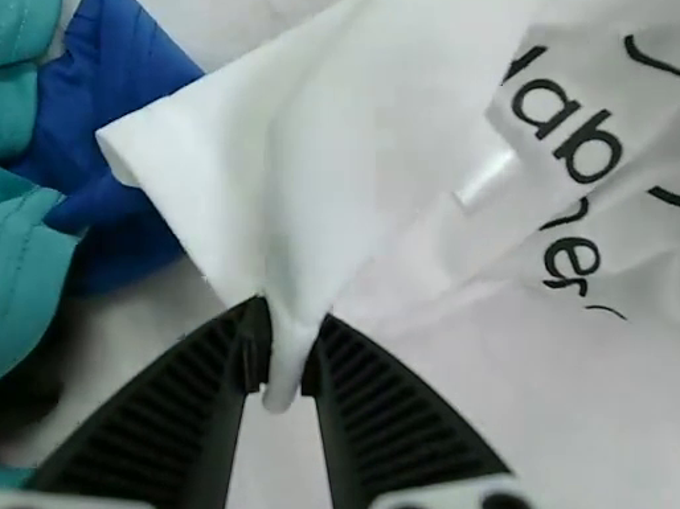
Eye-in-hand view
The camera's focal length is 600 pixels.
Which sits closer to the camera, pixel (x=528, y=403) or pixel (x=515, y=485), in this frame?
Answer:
pixel (x=515, y=485)
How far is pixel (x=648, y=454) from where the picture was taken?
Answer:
approx. 17.9cm
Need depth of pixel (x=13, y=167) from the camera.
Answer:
approx. 18.6cm
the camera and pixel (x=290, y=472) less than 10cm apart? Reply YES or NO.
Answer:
NO
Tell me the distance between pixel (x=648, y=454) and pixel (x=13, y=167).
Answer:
approx. 21.0cm
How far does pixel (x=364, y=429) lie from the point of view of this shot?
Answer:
approx. 9.5cm
